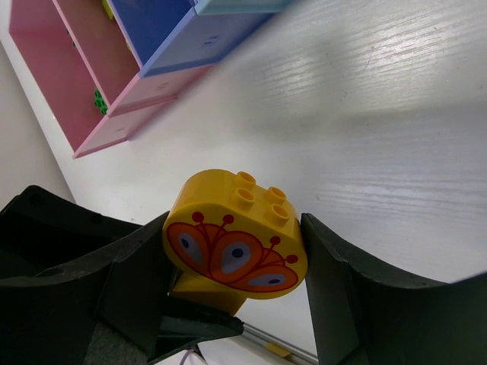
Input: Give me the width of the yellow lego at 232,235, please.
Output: 5.5 centimetres
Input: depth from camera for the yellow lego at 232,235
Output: 11.4 centimetres
